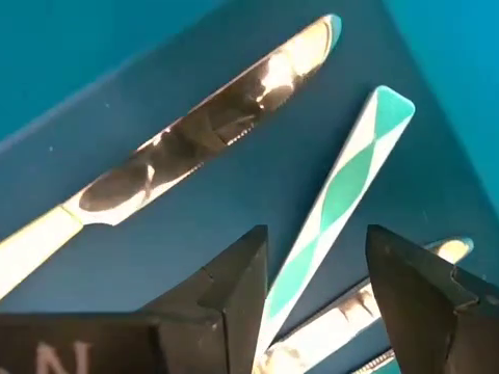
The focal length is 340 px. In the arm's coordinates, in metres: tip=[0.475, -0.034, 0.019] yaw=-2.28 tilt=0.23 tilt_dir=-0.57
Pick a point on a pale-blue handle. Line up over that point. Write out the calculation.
Pale-blue handle: at (352, 182)
Spot straight below the gripper: (324, 229)
Offset right in the picture ~ 0.010 m
Offset up in the picture ~ 0.018 m
Picture right, in the arm's axes = (cos(yaw), sin(yaw)) = (cos(-2.28), sin(-2.28)) = (-0.651, -0.759)
Picture up, in the arm's axes = (-sin(yaw), cos(yaw)) = (0.759, -0.651)
Move = offset right * picture right + offset up * picture up = 0.010 * (-0.651, -0.759) + 0.018 * (0.759, -0.651) = (0.007, -0.019) m
New position = tip + move = (0.475, -0.034) + (0.007, -0.019) = (0.482, -0.053) m
Distance to move = sqrt(0.007**2 + (-0.019)**2) = 0.02025 m
Lined up to begin with (within 0.02 m)? 0.02025 >= 0.02, so no
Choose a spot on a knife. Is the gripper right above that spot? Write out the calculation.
Knife: at (202, 124)
Spot straight below the gripper: (324, 229)
Offset right in the picture ~ -0.043 m
Offset up in the picture ~ 0.038 m
Picture right, in the arm's axes = (cos(yaw), sin(yaw)) = (cos(-2.28), sin(-2.28)) = (-0.651, -0.759)
Picture up, in the arm's axes = (-sin(yaw), cos(yaw)) = (0.759, -0.651)
Move = offset right * picture right + offset up * picture up = -0.043 * (-0.651, -0.759) + 0.038 * (0.759, -0.651) = (0.057, 0.008) m
New position = tip + move = (0.475, -0.034) + (0.057, 0.008) = (0.532, -0.026) m
Distance to move = sqrt(0.057**2 + 0.008**2) = 0.058 m
Lined up (within 0.02 m)? 0.058 >= 0.02, so no
